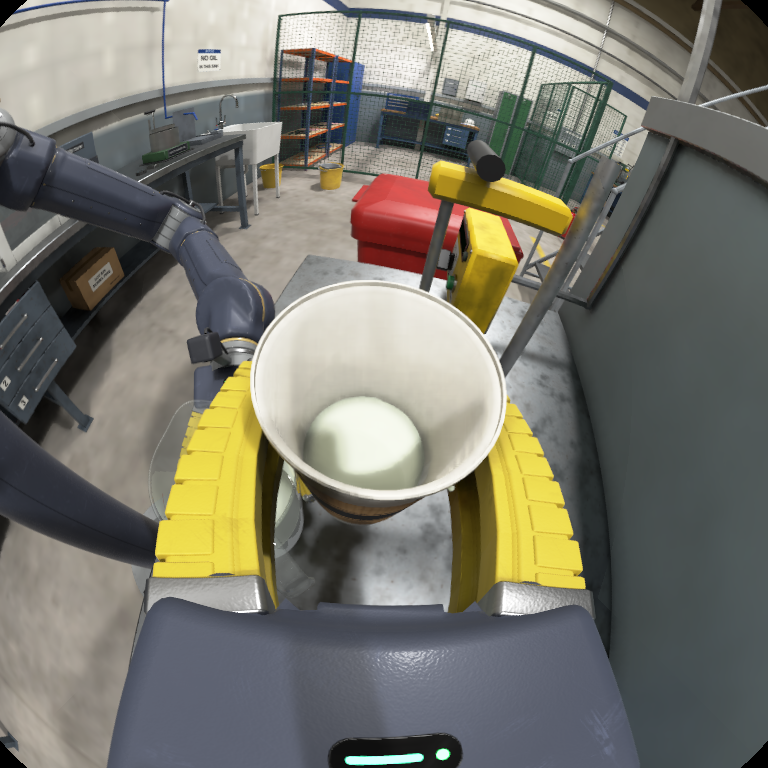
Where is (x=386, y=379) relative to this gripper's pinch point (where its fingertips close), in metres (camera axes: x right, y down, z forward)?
(0.008, -0.017, 0.019)

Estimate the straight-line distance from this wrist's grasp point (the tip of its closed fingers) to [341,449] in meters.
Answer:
0.025

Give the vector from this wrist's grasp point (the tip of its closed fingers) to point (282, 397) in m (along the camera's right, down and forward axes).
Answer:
(-0.033, -0.009, -0.027)

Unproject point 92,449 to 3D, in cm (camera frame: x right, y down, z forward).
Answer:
(-142.4, 32.0, 105.4)

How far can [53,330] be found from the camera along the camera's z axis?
804 mm

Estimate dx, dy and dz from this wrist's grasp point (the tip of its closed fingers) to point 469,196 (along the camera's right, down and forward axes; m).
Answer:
(0.077, -0.169, 0.076)

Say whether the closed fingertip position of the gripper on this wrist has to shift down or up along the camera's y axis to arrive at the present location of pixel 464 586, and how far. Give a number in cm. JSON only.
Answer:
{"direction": "down", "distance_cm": 4.9}

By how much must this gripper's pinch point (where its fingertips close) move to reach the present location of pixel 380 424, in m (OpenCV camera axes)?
(0.005, 0.007, 0.022)

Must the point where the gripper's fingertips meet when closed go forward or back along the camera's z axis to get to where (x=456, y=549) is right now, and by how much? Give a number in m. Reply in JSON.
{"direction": "back", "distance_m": 0.043}

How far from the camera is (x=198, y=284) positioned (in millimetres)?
365

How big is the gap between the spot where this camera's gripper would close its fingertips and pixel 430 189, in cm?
19.9

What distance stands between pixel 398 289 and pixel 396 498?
0.088 metres

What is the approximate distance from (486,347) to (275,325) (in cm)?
7.8

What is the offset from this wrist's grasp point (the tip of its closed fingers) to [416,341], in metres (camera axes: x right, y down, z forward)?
(0.021, -0.034, -0.004)

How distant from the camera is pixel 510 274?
403 millimetres

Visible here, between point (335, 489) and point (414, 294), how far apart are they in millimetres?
88

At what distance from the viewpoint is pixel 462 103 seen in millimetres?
4414

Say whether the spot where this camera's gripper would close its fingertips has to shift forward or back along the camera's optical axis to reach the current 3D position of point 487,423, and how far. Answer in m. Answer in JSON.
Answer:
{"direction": "back", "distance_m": 0.048}

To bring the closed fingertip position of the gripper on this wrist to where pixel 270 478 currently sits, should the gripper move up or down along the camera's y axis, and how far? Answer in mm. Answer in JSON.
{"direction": "down", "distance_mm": 22}

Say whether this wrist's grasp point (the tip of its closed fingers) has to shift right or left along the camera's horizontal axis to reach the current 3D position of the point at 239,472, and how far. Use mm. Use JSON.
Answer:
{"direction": "left", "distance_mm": 32}
